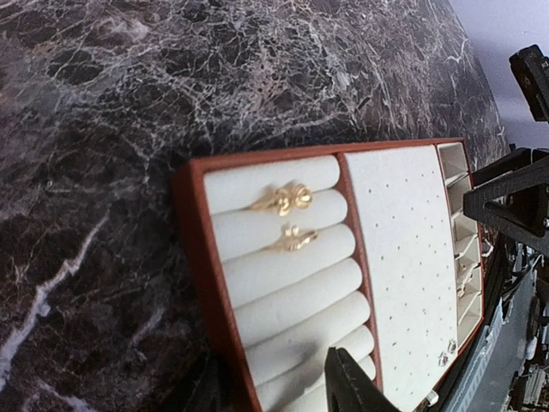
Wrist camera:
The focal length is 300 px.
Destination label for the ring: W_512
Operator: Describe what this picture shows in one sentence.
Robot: A reddish-brown tray with white padded rolls, a white panel and small side compartments holds a few gold-coloured pieces of jewelry on a dark marbled surface, with black gripper parts at the edges of the view.
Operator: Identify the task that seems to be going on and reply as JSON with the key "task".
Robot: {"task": "handling or arranging jewelry in an organizer tray"}
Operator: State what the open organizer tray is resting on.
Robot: a dark marbled surface
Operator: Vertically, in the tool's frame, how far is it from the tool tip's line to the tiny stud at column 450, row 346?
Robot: 5.8 cm down.
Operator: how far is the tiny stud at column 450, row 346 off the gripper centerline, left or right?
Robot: 11.7 cm to the right.
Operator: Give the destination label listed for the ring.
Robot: W_512
